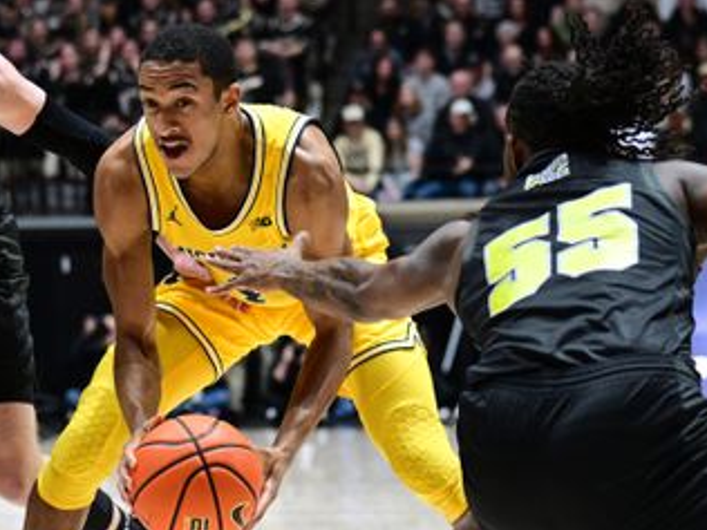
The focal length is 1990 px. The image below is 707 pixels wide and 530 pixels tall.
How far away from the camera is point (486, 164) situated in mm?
16336

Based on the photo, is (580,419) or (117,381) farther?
(117,381)

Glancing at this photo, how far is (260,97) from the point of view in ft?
53.3

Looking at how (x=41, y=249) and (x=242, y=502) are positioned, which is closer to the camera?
(x=242, y=502)

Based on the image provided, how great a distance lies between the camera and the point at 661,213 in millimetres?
3782

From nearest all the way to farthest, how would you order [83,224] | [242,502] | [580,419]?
1. [580,419]
2. [242,502]
3. [83,224]

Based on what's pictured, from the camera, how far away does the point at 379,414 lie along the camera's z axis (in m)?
5.04

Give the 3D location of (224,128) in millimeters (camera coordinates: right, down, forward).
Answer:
(-314, -333, 4857)

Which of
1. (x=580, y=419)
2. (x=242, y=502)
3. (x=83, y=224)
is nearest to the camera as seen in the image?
(x=580, y=419)

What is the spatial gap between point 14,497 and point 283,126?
4.36 ft

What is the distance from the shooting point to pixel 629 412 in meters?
3.50

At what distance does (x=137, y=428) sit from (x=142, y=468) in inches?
12.6

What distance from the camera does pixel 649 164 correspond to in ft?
12.9

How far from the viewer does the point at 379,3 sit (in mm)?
20581

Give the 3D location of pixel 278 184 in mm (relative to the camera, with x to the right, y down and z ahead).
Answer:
(-184, -197, 4882)

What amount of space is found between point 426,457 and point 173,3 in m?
14.0

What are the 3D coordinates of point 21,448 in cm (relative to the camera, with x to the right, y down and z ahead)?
(-89, 49, 526)

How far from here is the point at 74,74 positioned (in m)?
17.1

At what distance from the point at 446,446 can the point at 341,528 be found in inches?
160

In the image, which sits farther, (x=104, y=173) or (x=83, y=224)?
(x=83, y=224)

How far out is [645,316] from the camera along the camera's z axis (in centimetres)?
365

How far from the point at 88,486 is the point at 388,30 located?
1375 cm

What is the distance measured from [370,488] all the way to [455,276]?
7167 mm
